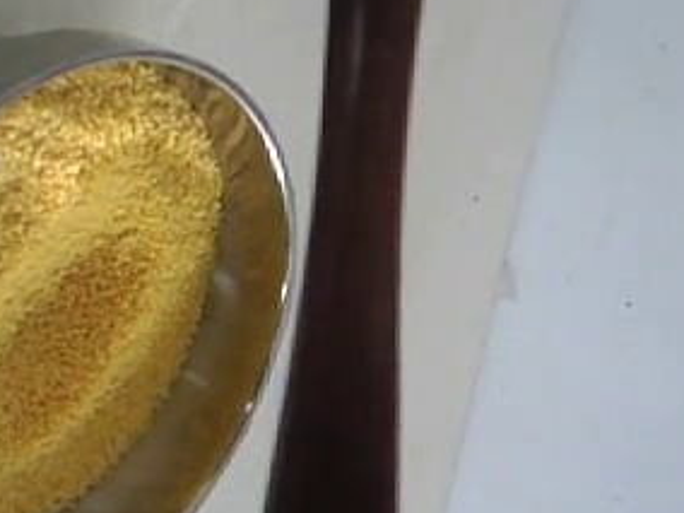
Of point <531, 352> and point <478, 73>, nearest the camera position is point <478, 73>.
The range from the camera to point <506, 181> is 0.55 metres.
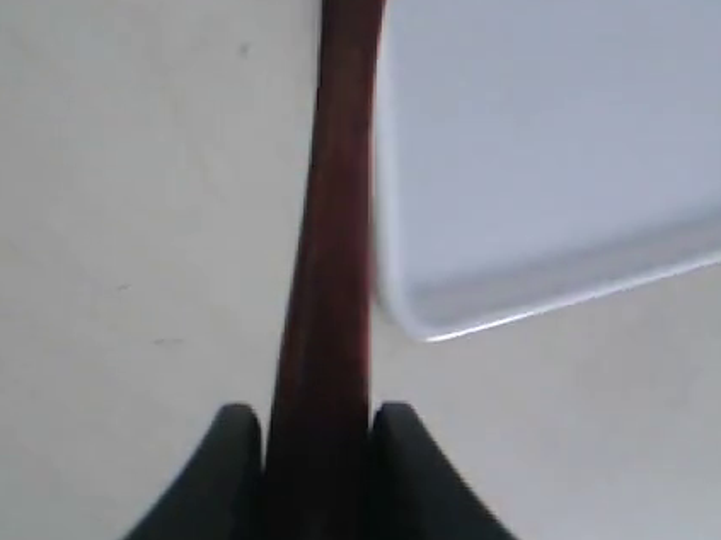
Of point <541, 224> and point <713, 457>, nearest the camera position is point <541, 224>.
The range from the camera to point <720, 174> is 0.47 metres.
